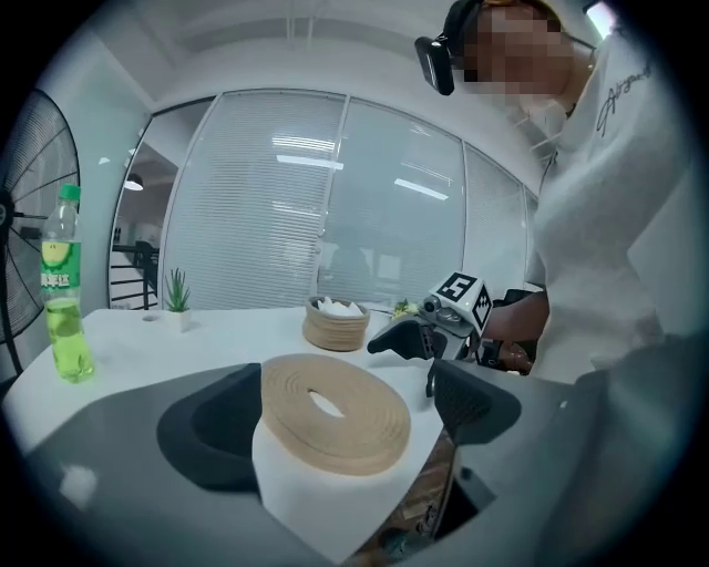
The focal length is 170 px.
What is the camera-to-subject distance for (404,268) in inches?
43.32

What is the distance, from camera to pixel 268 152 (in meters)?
0.857

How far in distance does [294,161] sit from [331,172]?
0.259m

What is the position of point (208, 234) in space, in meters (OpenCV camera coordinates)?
(-0.922, -0.302, 0.826)

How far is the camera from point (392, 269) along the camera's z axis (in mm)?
1081

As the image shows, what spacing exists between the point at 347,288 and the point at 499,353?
120.3 cm

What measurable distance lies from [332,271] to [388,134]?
3.686ft

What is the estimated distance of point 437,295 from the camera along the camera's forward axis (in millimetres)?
257

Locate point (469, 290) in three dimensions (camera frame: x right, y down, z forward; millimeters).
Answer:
(166, 12, 216)

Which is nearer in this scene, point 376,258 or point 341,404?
point 341,404

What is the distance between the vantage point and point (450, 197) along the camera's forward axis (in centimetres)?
114.0

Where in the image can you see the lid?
(332,410)

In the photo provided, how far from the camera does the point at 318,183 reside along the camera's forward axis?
94.2 cm

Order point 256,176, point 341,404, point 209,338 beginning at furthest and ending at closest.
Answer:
1. point 256,176
2. point 209,338
3. point 341,404

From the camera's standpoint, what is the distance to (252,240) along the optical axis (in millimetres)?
892

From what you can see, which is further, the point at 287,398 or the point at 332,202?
the point at 332,202

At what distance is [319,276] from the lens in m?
0.989

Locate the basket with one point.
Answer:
(335,325)

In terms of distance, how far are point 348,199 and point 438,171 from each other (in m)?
0.801
